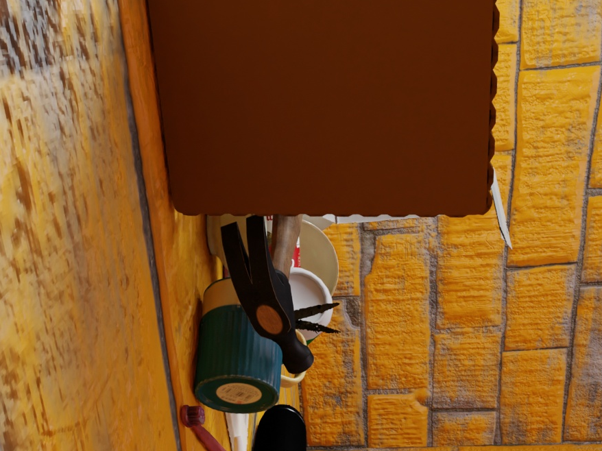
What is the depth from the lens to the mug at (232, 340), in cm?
60.5
